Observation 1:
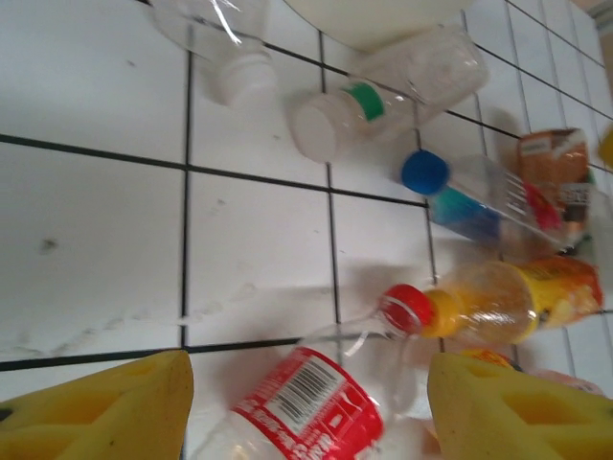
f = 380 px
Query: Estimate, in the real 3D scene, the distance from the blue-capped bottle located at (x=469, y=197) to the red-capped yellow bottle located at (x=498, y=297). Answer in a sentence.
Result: The vector from the blue-capped bottle located at (x=469, y=197) to the red-capped yellow bottle located at (x=498, y=297) has a length of 7.5 centimetres.
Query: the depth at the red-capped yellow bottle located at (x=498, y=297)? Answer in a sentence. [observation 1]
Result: Measured from the camera, the red-capped yellow bottle located at (x=498, y=297) is 26.4 centimetres away.
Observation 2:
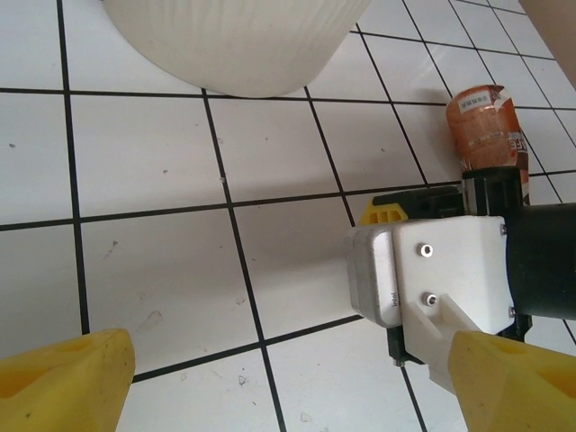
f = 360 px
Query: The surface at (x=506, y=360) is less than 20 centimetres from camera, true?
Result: yes
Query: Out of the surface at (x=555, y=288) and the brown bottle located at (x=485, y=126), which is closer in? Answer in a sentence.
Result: Comparing how far the surface at (x=555, y=288) and the brown bottle located at (x=485, y=126) are from the camera, the nearer is the surface at (x=555, y=288).
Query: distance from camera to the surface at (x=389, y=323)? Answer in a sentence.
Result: From the lens, the surface at (x=389, y=323) is about 14.0 centimetres away.
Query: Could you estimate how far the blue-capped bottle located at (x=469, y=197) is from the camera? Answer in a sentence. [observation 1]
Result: Judging by eye, the blue-capped bottle located at (x=469, y=197) is 28.0 centimetres from the camera.
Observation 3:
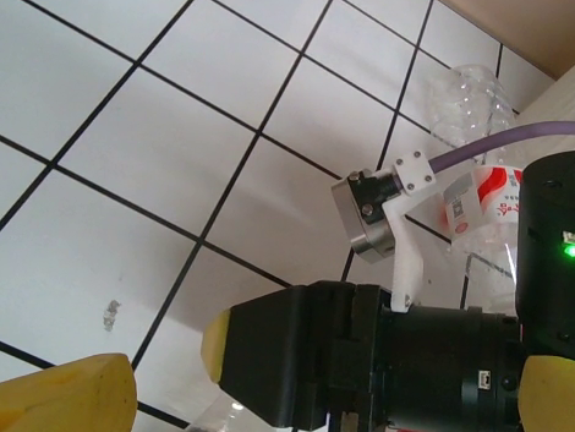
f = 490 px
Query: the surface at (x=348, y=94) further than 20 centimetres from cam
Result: yes
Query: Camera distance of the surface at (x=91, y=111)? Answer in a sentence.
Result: The depth of the surface at (x=91, y=111) is 32.3 centimetres.
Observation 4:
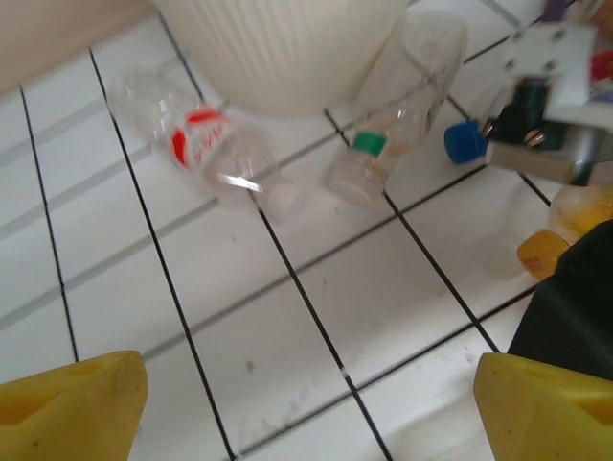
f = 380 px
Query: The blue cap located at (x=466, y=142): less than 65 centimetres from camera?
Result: yes
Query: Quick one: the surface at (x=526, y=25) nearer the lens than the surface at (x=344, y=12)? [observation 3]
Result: no
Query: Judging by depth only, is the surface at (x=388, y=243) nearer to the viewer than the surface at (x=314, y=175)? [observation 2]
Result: yes
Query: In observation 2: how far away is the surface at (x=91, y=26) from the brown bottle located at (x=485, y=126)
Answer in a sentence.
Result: Going straight from the brown bottle located at (x=485, y=126) to the surface at (x=91, y=26) covers 35.4 centimetres.
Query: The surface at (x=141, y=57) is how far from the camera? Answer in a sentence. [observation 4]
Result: The range from the camera to the surface at (x=141, y=57) is 45.4 centimetres.
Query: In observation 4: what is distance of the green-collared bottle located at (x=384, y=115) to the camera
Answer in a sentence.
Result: Seen from the camera, the green-collared bottle located at (x=384, y=115) lies at a depth of 30.4 centimetres.
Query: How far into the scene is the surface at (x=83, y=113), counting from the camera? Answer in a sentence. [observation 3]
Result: Measured from the camera, the surface at (x=83, y=113) is 32.1 centimetres away.
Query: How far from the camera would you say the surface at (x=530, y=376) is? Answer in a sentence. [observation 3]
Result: In camera coordinates, the surface at (x=530, y=376) has a depth of 8.7 centimetres.
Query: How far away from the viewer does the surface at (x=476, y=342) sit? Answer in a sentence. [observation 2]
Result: The surface at (x=476, y=342) appears at a camera distance of 8.2 centimetres.
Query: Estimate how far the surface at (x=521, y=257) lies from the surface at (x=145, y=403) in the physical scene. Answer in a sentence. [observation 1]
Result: The Euclidean distance from the surface at (x=145, y=403) to the surface at (x=521, y=257) measures 38.2 centimetres.
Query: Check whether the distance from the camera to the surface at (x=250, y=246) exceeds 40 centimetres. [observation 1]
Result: no
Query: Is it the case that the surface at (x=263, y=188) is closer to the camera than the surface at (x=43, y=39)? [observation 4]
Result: yes
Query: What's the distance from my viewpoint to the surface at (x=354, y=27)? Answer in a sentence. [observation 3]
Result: The z-distance from the camera to the surface at (x=354, y=27) is 45.9 centimetres.
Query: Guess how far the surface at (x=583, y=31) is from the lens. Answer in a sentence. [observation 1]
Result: The surface at (x=583, y=31) sits 61.8 centimetres from the camera.
